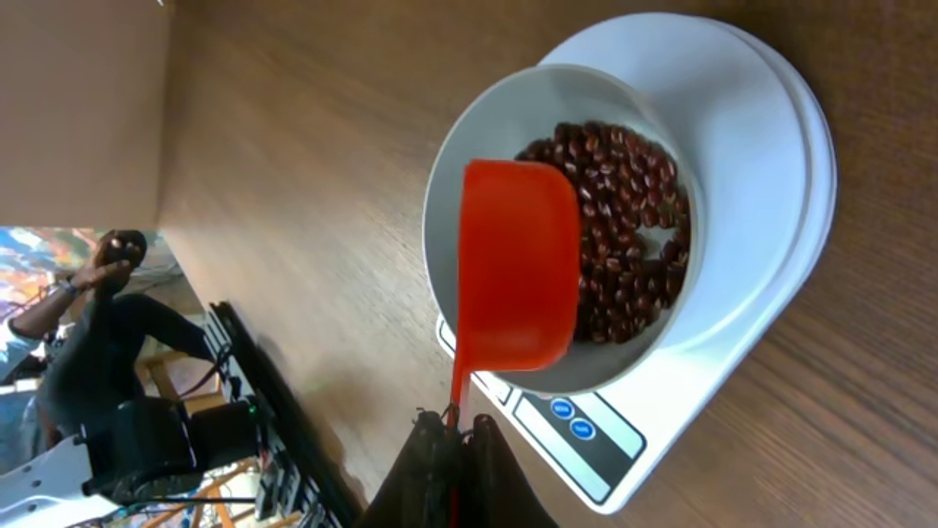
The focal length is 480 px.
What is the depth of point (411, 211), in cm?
35.6
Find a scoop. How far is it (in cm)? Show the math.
Position in the image: (519, 214)
Edges: (513, 370), (523, 163)
Apparent size = √((523 - 513)² + (370 - 163)²) = 207 px
Actual size ≈ 4.7 cm
Distance = focal length × actual size / apparent size = 480 × 4.7 / 207 = 10.9 cm
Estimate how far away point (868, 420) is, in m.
0.177
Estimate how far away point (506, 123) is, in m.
0.203
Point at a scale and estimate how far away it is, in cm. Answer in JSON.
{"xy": [735, 101], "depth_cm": 16.6}
